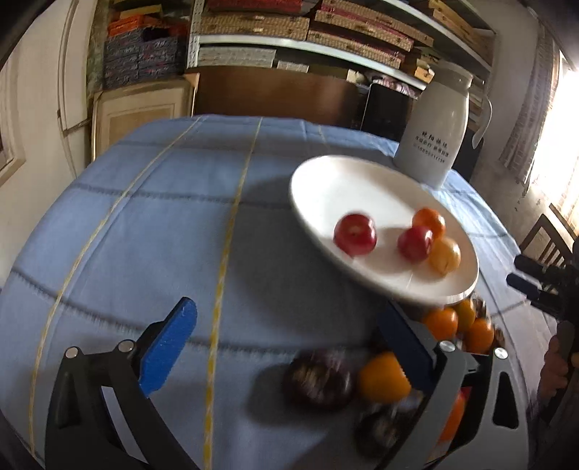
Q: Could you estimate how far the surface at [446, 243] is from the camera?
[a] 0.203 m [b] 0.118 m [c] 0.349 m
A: [a]
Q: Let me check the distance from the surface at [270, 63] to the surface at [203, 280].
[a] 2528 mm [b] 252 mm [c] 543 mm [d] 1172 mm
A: [d]
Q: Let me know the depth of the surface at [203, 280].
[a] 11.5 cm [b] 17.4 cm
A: [b]
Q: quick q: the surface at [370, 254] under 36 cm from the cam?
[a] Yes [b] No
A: [a]
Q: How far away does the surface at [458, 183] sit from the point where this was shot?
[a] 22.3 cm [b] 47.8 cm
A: [b]
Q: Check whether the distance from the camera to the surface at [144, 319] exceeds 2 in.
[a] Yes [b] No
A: [a]
